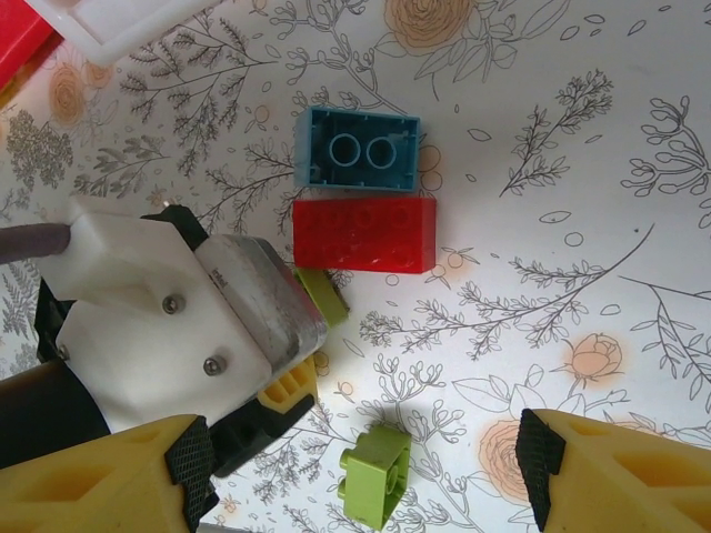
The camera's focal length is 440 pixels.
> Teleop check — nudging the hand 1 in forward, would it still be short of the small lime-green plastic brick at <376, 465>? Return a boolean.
True
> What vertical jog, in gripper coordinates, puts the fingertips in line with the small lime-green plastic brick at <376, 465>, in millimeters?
Down: 86 mm.
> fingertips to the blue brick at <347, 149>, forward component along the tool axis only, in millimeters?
About 117 mm.
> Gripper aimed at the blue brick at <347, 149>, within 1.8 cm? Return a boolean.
False
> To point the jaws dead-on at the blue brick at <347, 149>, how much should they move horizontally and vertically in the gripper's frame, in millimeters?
Left: 5 mm, up: 39 mm.
